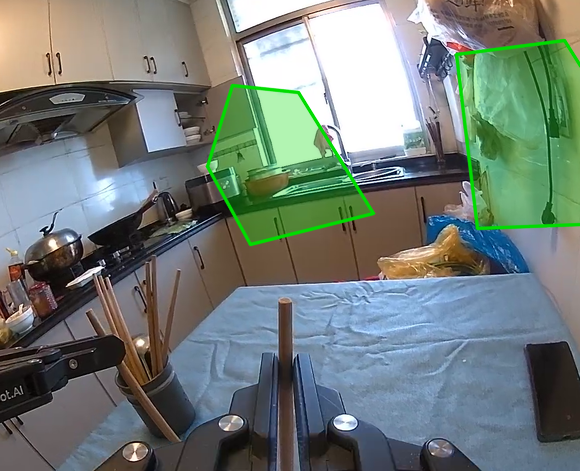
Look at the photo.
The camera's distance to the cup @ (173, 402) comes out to 33.0 centimeters.
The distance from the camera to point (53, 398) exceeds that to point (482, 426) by 46.5 centimeters.
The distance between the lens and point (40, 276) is 96.3 centimeters.
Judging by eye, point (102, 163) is 163.1 centimeters from the camera.
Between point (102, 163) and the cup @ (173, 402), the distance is 178.4 centimeters.
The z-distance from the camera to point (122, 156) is 171.4 centimeters.
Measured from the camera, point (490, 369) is 31.7 centimeters away.
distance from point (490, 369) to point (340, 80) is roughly 206.9 centimeters
